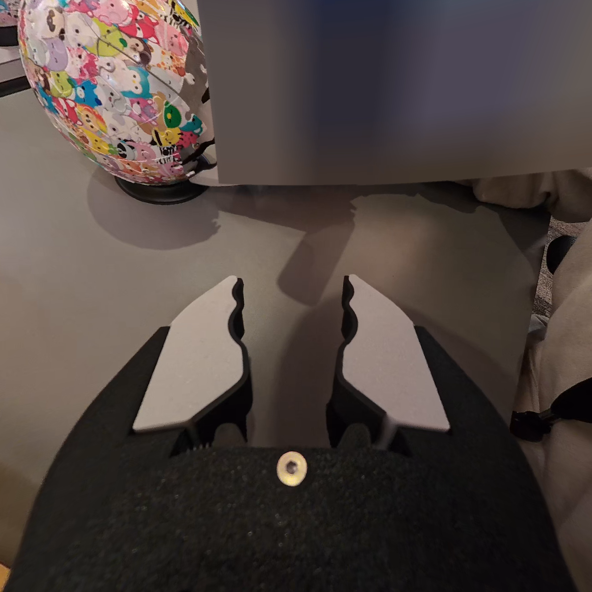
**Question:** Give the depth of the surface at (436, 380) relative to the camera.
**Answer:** Maybe 7.1 cm.

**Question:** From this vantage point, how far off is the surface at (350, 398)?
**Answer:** Roughly 6.9 cm.

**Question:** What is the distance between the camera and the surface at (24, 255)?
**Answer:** The depth is 19.3 cm.

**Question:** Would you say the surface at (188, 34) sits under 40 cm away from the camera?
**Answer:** Yes.

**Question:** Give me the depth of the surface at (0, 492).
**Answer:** The surface at (0, 492) sits about 13.7 cm away.

